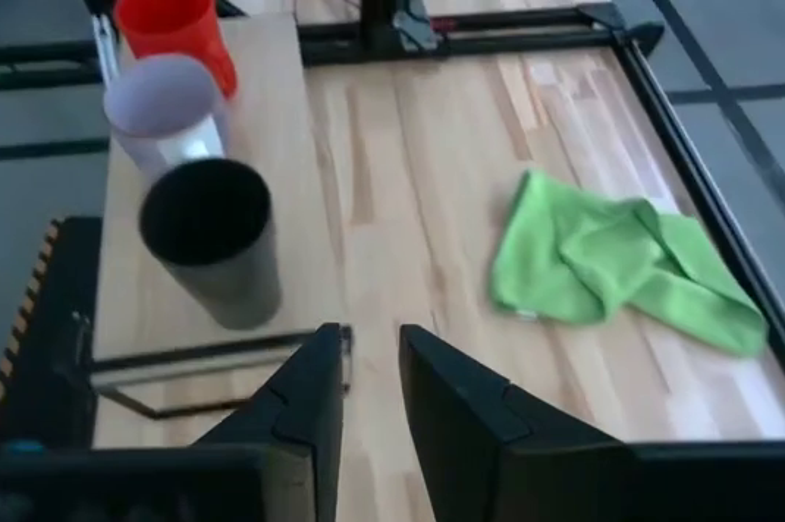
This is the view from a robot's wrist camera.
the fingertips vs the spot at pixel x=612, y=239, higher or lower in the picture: lower
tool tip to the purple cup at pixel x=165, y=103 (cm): 35.0
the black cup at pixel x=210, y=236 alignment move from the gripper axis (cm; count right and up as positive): -9.8, -4.3
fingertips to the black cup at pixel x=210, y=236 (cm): 24.3
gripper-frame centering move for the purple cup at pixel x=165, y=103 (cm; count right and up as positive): -15.1, 4.2
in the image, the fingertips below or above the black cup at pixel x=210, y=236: below
